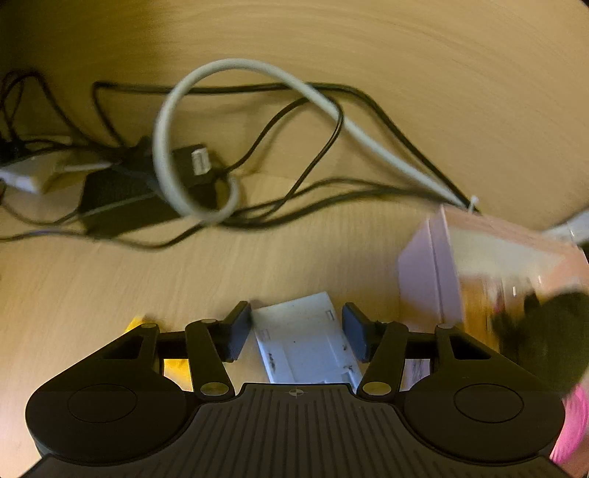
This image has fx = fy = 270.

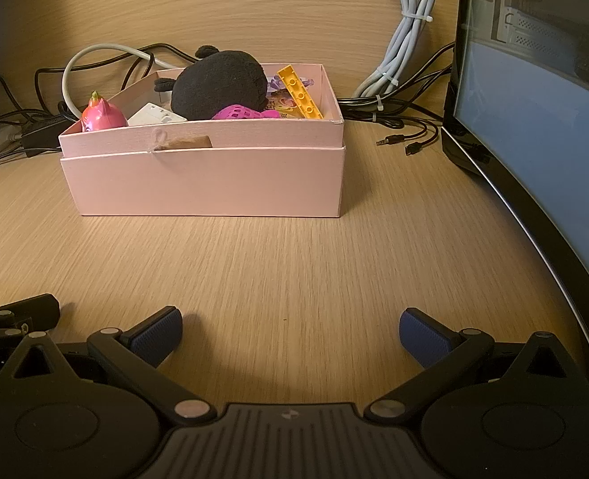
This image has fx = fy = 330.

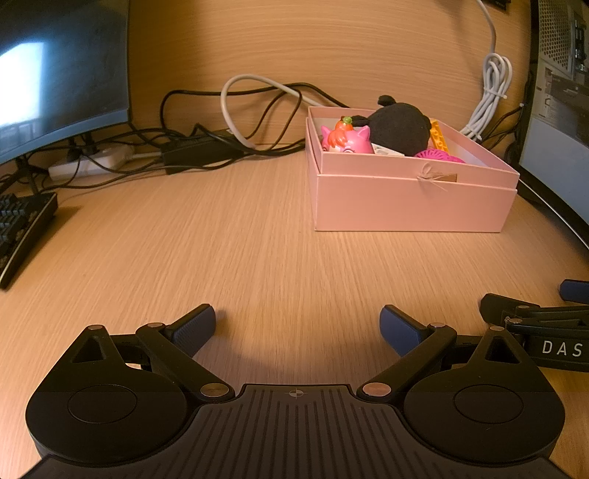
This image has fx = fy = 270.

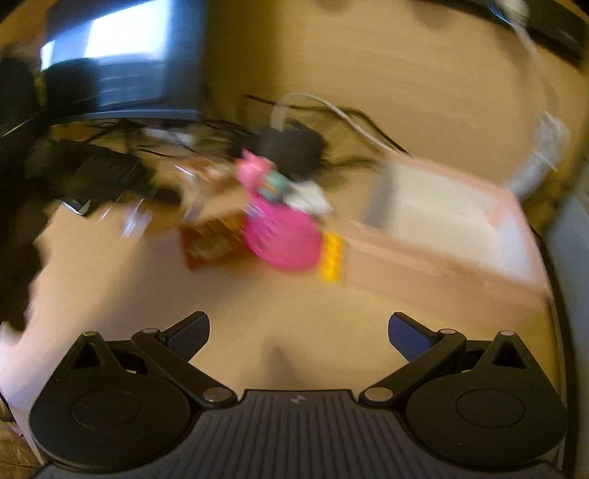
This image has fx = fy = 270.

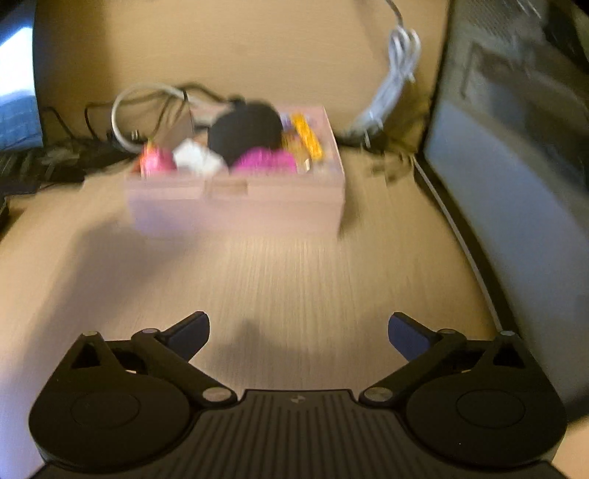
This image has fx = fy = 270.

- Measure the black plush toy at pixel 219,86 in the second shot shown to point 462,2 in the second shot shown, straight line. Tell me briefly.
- Best guess: 24.5 cm.
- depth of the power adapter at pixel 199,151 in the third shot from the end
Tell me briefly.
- Around 33.3 cm.
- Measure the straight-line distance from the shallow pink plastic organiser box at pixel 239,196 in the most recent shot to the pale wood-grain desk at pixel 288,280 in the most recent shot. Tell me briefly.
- About 7.8 cm, straight-line.
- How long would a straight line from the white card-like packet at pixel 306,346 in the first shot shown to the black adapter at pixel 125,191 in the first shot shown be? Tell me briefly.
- I'd say 16.6 cm.
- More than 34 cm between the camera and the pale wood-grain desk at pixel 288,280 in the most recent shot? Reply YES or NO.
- NO
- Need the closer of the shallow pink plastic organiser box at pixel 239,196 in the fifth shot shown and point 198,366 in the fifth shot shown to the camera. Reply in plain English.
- Point 198,366 in the fifth shot shown, by the look of it.
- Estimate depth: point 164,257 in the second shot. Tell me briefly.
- Looks like 19.3 cm.
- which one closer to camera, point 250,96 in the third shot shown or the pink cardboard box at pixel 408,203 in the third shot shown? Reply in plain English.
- Closer: the pink cardboard box at pixel 408,203 in the third shot shown
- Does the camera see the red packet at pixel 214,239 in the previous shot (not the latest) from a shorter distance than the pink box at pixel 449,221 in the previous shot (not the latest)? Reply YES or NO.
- YES
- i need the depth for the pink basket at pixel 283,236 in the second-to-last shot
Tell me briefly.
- 27.1 cm from the camera.
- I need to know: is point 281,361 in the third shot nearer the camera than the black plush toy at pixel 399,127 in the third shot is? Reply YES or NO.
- YES
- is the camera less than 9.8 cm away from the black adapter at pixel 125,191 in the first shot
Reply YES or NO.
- NO
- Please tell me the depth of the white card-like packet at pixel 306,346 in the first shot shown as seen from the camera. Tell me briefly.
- 15.2 cm, roughly.
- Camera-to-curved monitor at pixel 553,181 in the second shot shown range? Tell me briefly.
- Approximately 16.0 cm.
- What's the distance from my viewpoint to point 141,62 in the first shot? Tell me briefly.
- 15.6 cm, roughly.
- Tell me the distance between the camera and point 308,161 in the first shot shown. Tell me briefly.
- Estimated at 22.5 cm.
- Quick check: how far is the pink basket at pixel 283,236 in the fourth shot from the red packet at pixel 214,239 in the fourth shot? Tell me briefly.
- About 7.6 cm.
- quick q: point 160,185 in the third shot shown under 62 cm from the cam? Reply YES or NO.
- YES
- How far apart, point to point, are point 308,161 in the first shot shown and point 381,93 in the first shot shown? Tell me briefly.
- I get 8.4 cm.
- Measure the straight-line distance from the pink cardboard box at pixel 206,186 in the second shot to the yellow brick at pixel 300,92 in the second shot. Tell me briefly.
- About 14.5 cm.
